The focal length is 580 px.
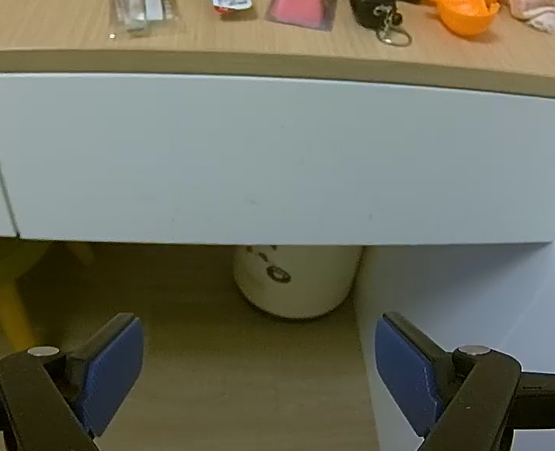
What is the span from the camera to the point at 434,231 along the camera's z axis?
469 millimetres

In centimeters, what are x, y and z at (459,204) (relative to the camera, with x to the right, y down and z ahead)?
(14.5, -1.5, 44.7)

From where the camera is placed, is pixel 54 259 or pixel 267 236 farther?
pixel 54 259

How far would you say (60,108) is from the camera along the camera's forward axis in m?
0.346

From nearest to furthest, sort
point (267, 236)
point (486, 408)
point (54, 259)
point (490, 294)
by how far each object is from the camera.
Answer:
point (486, 408) → point (267, 236) → point (490, 294) → point (54, 259)

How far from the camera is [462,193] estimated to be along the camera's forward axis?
43.6cm

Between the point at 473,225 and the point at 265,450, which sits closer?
the point at 473,225

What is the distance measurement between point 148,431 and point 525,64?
0.844 meters

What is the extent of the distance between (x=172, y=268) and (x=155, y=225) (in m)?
0.752

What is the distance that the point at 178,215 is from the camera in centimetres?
42.7

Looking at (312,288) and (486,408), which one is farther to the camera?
(312,288)

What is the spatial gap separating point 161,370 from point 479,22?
0.847 meters

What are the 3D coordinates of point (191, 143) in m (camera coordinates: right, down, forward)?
(-0.056, -0.054, 0.377)

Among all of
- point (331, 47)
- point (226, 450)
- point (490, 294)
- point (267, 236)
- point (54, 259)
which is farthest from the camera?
point (54, 259)

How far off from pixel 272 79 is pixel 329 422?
79.9 centimetres

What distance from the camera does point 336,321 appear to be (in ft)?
3.739

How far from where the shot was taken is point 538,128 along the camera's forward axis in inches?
15.40

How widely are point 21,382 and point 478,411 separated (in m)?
0.068

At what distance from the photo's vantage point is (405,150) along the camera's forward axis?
15.66 inches

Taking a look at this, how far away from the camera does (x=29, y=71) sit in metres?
0.324

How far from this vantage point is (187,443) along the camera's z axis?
943 mm

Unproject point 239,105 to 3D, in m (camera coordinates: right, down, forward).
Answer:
(-0.024, -0.075, 0.358)

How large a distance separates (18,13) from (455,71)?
29.0 cm
